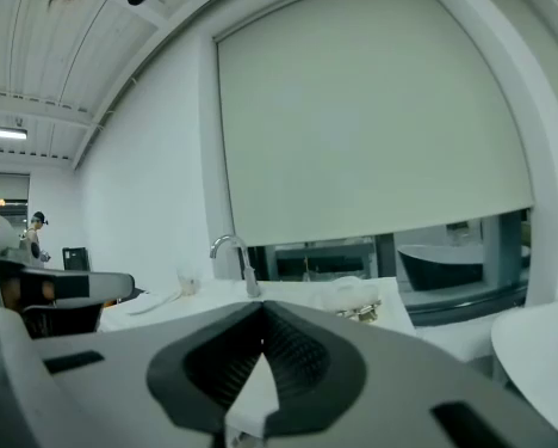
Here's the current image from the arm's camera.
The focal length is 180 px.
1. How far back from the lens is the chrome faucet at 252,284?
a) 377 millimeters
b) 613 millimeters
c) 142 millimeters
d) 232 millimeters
b
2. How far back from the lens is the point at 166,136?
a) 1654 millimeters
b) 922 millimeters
b
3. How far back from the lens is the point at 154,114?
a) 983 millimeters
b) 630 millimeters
a
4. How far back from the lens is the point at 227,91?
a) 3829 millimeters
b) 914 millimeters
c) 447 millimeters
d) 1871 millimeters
b
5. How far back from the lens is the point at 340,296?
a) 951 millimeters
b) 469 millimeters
b
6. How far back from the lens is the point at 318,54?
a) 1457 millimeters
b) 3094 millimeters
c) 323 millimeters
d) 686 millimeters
d
